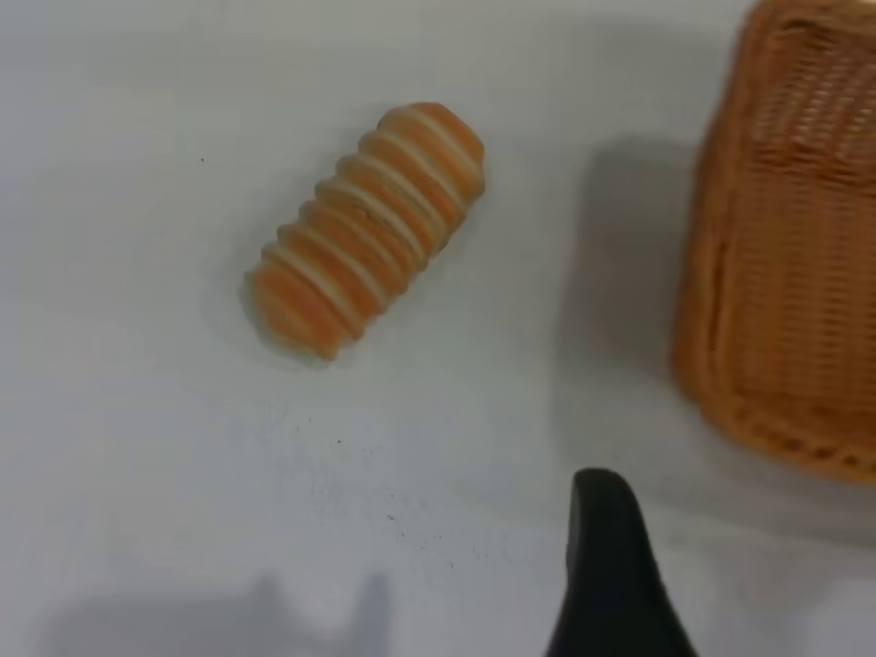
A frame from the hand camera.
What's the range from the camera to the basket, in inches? 16.1
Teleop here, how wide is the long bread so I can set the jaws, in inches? 2.0
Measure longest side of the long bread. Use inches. 4.5
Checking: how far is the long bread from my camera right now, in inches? 12.4
